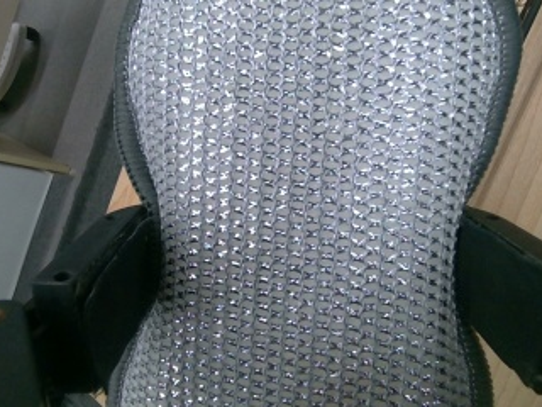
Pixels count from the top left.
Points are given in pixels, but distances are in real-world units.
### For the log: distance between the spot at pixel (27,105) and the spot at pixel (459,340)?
182.7 cm

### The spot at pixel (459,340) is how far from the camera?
8.3 cm

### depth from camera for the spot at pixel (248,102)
7.8 cm

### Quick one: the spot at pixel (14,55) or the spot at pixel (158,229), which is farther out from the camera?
the spot at pixel (14,55)

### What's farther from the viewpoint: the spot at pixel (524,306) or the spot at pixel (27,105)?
the spot at pixel (27,105)

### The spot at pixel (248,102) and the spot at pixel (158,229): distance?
3.5 cm

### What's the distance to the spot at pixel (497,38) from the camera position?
7.9 cm

